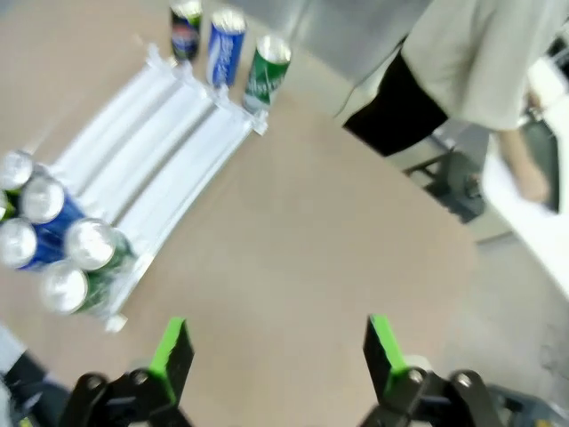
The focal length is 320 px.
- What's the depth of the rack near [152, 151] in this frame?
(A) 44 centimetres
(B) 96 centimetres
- A
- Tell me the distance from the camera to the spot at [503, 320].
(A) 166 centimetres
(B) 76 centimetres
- A
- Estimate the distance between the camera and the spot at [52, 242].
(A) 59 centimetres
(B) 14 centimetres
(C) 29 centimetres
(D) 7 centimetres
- C
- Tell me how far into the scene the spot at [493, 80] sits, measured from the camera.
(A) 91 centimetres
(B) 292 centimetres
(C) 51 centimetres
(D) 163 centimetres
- C
